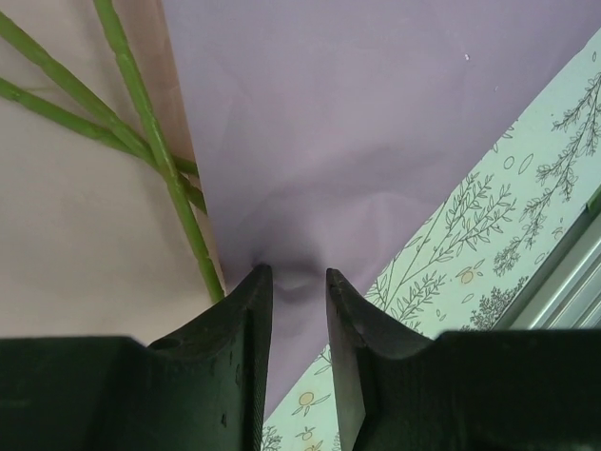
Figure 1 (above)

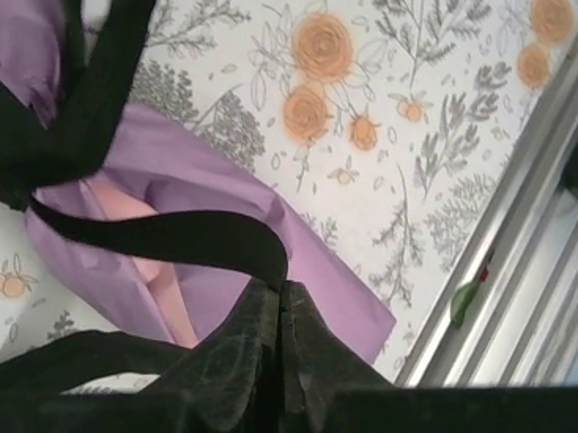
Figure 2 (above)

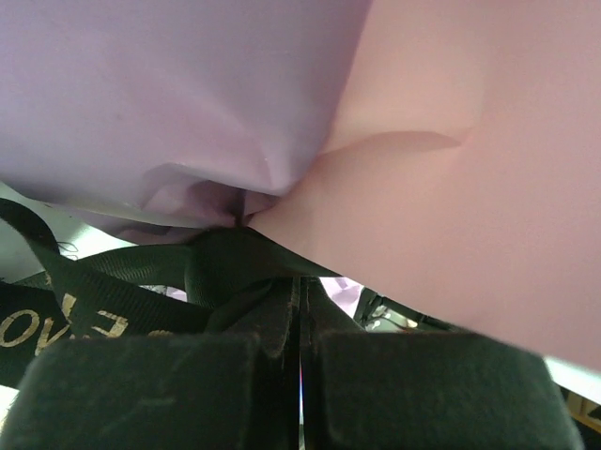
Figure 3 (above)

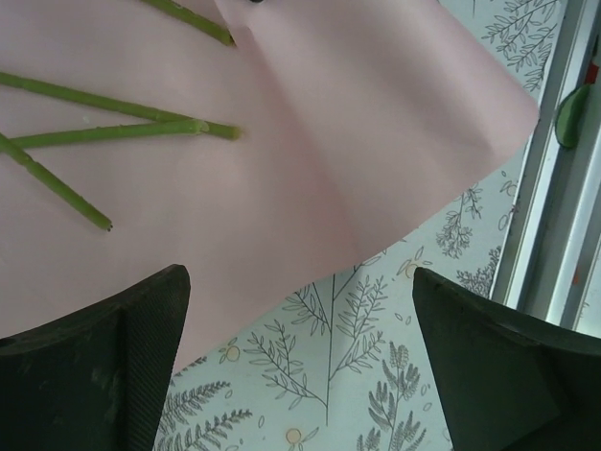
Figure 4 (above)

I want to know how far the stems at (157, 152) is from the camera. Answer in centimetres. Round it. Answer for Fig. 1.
approx. 12 cm

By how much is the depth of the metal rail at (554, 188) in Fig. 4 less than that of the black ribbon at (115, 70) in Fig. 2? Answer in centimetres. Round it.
9 cm

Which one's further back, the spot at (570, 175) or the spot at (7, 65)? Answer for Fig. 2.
the spot at (570, 175)

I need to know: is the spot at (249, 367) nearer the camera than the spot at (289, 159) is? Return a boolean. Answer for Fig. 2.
true

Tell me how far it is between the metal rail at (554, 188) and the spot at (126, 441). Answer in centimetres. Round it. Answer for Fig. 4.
approx. 21 cm

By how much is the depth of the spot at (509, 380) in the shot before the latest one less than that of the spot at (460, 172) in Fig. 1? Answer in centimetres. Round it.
14 cm

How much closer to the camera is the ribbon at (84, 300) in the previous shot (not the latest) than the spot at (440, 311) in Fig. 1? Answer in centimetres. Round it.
9 cm

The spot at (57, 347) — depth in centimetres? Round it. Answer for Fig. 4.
approx. 7 cm

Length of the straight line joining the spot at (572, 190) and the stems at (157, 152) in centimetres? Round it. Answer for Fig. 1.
approx. 21 cm

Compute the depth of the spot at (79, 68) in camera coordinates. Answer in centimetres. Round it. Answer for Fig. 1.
approx. 11 cm

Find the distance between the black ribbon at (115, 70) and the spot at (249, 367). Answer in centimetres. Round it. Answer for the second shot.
approx. 23 cm

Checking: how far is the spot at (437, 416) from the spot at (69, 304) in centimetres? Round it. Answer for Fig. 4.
approx. 20 cm

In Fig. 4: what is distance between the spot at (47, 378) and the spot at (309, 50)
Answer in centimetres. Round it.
approx. 16 cm

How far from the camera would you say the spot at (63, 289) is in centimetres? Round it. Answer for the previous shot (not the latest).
approx. 11 cm

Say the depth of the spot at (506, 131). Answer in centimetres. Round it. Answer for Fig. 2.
approx. 41 cm

